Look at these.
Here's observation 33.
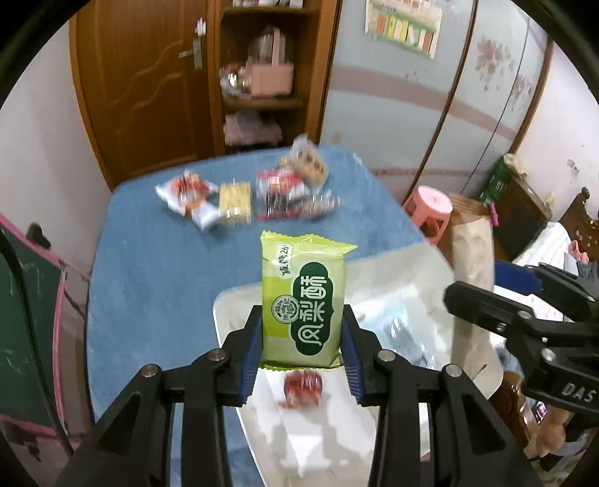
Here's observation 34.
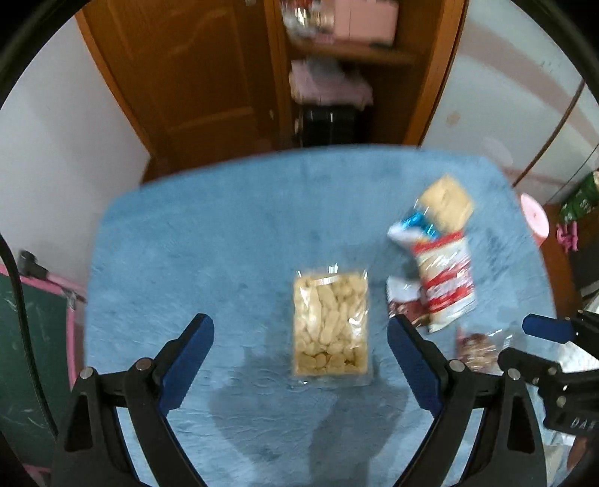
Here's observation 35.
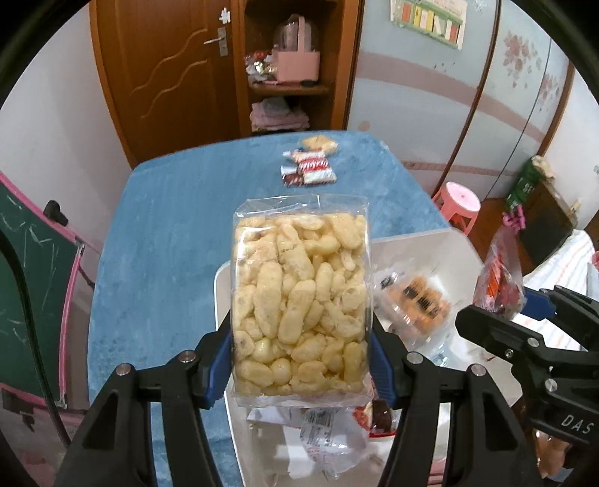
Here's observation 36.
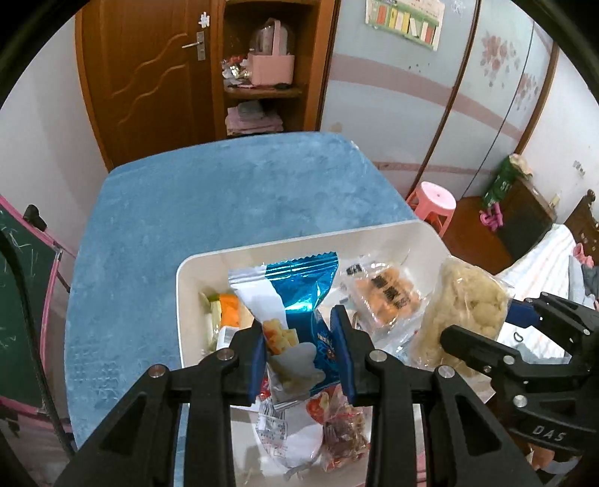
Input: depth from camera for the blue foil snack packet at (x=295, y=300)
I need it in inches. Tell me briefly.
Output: Close to 3.8 inches.
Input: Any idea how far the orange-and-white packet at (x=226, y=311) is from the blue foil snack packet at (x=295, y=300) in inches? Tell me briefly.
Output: They're about 6.6 inches apart.
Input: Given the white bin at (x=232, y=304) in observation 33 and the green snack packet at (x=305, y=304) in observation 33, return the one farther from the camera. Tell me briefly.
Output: The white bin, by depth.
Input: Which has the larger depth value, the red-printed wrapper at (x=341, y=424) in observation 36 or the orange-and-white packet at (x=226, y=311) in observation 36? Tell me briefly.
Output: Looks like the orange-and-white packet.
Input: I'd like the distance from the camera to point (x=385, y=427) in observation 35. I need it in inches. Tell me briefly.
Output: Looks like 5.7 inches.
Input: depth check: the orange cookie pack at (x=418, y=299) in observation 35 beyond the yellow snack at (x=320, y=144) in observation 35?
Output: nope
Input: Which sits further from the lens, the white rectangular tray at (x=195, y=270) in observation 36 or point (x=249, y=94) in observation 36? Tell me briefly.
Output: Point (x=249, y=94) in observation 36 is deeper.
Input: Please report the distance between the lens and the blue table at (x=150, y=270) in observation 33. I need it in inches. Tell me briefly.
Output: Its depth is about 13.2 inches.
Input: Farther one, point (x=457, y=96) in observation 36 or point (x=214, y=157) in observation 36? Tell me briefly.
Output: Point (x=457, y=96) in observation 36 is further away.
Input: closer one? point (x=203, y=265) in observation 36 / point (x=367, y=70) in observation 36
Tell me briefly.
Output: Point (x=203, y=265) in observation 36 sits closer.
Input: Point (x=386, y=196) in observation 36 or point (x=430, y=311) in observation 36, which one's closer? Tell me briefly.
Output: Closer: point (x=430, y=311) in observation 36
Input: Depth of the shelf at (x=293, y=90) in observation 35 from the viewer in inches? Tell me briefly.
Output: The shelf at (x=293, y=90) in observation 35 sits about 28.3 inches away.
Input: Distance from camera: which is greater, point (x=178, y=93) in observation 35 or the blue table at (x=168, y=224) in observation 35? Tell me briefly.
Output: It's point (x=178, y=93) in observation 35.
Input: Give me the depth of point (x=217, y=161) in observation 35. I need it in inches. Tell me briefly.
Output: Its depth is about 18.2 inches.
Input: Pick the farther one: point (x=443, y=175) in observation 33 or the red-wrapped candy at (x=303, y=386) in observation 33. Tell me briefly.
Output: Point (x=443, y=175) in observation 33.
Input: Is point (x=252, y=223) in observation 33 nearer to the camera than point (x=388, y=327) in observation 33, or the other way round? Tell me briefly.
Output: Going with point (x=388, y=327) in observation 33.
